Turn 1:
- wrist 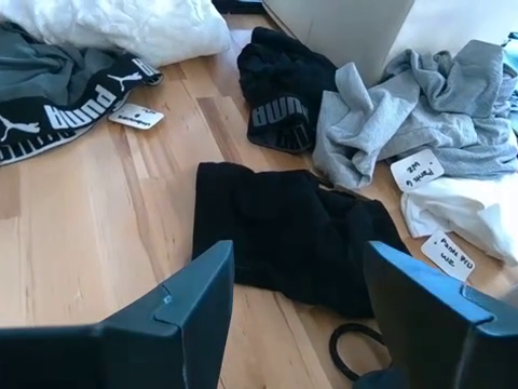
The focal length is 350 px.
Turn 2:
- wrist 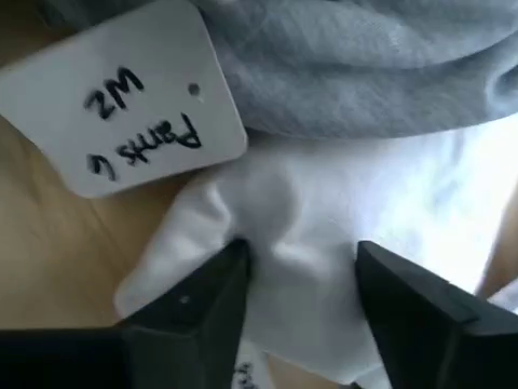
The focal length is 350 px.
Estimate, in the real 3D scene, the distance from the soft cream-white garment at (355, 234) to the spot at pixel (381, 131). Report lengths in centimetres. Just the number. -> 3.6
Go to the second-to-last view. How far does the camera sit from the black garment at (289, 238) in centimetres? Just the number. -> 28.3
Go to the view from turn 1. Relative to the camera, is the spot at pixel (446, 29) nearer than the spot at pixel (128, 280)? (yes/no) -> no
